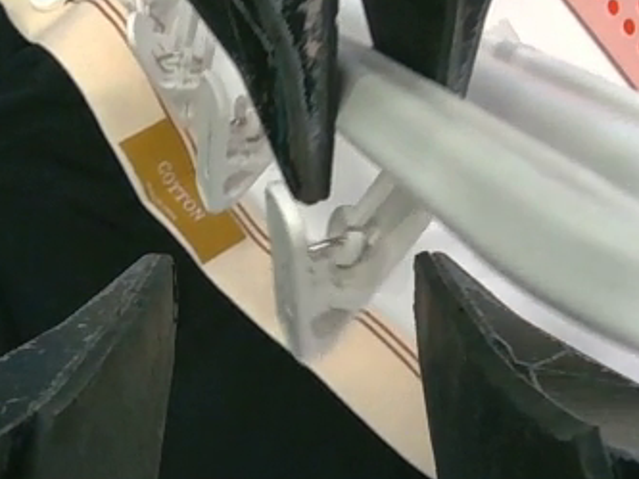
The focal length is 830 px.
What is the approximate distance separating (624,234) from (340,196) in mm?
65

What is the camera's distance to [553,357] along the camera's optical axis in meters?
0.10

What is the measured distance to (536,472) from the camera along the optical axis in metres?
0.07

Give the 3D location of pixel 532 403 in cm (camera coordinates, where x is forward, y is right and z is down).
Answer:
(8.2, 2.1, 1.6)

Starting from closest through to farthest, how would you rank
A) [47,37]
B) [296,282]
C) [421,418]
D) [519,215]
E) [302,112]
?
[519,215]
[302,112]
[296,282]
[421,418]
[47,37]

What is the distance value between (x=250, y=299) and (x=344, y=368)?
0.135ft

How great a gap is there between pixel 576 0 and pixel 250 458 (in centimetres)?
31.8

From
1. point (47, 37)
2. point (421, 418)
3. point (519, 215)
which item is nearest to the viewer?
point (519, 215)

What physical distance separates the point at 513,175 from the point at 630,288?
2.1 centimetres

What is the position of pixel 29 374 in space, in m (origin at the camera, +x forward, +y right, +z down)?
(0.091, -0.032, 0.015)

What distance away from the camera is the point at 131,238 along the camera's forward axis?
297mm

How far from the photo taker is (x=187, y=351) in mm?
282

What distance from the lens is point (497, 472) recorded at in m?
0.09

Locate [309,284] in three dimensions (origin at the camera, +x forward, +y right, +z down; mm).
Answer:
(166, -2, 9)

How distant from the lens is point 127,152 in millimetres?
311

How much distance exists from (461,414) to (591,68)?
1.210ft

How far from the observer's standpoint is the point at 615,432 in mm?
72

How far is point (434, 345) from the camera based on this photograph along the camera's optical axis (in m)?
0.12

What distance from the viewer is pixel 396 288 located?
0.32 m

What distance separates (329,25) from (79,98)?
21.7 centimetres

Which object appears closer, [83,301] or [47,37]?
[83,301]

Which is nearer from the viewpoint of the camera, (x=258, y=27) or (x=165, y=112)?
(x=258, y=27)
